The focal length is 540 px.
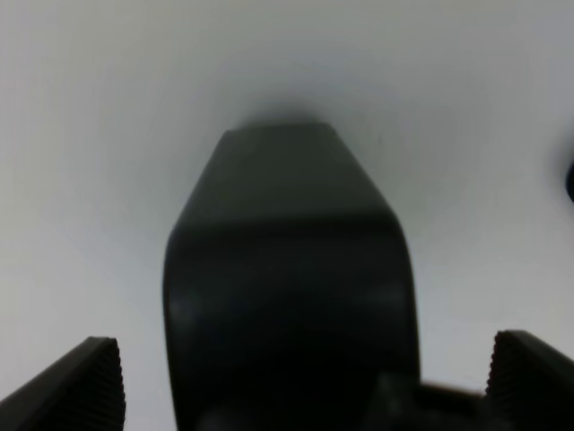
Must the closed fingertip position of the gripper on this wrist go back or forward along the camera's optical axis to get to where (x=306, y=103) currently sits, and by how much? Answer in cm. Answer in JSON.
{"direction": "forward", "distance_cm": 3.5}

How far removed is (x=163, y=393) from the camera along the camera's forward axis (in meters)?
0.189

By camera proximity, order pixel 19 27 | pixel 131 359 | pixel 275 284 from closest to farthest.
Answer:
pixel 275 284 < pixel 131 359 < pixel 19 27

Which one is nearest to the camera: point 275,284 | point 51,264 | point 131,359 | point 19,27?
point 275,284

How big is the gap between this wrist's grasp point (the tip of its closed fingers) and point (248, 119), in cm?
7.1

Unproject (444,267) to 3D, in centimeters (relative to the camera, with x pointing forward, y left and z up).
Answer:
(17.9, -5.0, -1.6)

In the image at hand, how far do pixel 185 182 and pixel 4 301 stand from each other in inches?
2.77

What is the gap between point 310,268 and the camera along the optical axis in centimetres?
7.7

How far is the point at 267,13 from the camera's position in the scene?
150mm

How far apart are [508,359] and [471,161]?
0.252 feet

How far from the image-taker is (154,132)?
0.159 metres

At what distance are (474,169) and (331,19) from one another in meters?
0.063

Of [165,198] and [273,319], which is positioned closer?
[273,319]

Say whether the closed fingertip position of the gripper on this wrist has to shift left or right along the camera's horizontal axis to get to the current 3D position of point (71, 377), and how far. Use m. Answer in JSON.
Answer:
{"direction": "left", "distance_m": 0.043}

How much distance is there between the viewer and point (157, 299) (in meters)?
0.177

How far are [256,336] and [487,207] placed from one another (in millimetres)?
118

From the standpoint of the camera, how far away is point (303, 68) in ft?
0.511

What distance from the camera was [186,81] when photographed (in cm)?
15.5

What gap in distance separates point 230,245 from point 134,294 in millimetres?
109

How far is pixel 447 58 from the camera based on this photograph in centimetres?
15.7

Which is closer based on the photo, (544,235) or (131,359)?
(131,359)

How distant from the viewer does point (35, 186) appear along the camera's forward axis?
0.163 metres

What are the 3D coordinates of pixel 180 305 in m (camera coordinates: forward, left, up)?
(0.076, 0.016, -0.012)

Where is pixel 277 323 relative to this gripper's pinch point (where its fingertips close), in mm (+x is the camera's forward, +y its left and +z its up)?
(-46, 6, 15)

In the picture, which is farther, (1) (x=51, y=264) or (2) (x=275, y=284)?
(1) (x=51, y=264)

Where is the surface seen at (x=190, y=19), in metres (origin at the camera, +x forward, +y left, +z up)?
(0.150, 0.028, 0.055)

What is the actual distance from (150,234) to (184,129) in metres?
0.035
